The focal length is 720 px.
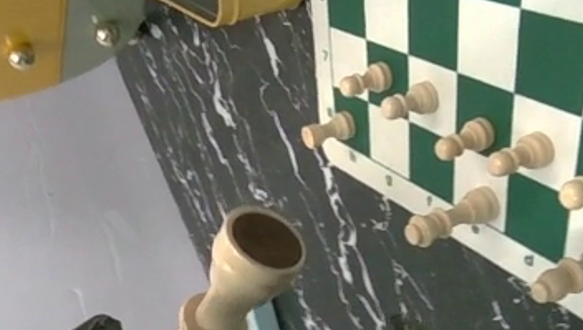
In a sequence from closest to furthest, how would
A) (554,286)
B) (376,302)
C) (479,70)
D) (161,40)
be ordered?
(554,286) < (479,70) < (376,302) < (161,40)

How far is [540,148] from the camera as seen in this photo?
30.9 cm

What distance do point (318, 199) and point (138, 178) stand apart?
1.405 ft

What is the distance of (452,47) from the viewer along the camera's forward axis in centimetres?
34.8

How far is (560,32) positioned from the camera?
0.290 meters

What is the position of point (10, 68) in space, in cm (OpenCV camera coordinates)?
(-25.0, -8.4, 65.0)

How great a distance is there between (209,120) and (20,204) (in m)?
0.311

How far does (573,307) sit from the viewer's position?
0.325 metres

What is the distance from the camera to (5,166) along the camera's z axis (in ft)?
2.781

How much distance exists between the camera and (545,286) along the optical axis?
27.9 centimetres

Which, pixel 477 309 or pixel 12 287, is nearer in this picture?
pixel 477 309

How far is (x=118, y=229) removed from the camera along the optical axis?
0.871 metres

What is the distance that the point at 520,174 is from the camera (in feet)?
1.093

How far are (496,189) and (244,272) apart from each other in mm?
239

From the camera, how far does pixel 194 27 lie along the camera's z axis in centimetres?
62.8

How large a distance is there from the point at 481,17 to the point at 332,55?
13.2 cm

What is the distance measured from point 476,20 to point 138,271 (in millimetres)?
628

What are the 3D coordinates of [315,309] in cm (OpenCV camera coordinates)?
(2.0, 12.2, 59.6)

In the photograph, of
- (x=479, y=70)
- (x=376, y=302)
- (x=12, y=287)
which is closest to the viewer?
(x=479, y=70)

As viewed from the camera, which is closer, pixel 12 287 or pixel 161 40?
pixel 161 40

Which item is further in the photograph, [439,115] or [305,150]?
[305,150]

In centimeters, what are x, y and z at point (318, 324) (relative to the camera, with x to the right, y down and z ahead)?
(2.3, 13.4, 59.5)

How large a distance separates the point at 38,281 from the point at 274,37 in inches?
18.74
